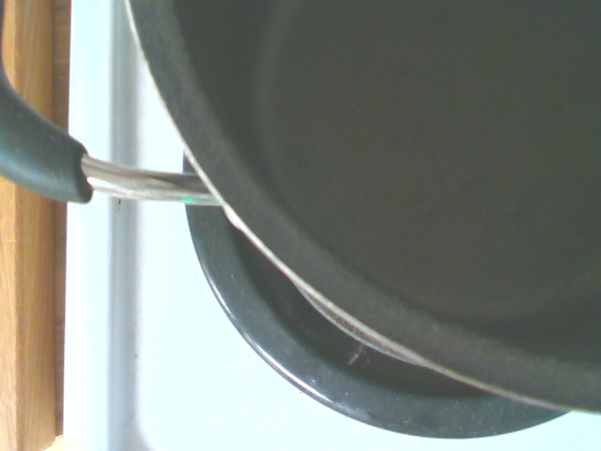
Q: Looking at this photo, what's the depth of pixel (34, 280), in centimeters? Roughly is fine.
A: approx. 21 centimeters
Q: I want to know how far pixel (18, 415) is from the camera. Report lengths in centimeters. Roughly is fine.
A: approx. 21 centimeters
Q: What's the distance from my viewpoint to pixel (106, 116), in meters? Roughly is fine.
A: approx. 0.22 meters
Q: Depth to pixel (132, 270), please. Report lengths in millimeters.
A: approx. 219 millimeters
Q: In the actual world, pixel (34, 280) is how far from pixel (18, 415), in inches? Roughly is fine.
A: approx. 2 inches
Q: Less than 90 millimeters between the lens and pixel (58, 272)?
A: no
